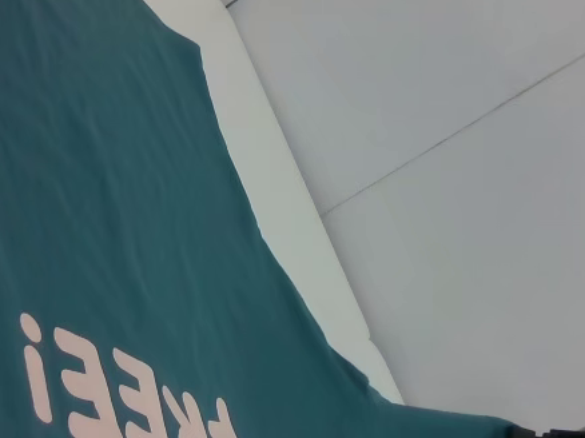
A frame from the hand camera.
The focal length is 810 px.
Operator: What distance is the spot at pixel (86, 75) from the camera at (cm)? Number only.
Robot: 54.5
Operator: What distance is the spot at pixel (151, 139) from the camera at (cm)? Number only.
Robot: 59.6
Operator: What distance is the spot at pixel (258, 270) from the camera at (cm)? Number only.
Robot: 65.6
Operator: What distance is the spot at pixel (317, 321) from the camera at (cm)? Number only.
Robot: 75.5
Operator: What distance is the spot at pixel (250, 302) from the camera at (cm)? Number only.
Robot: 60.0
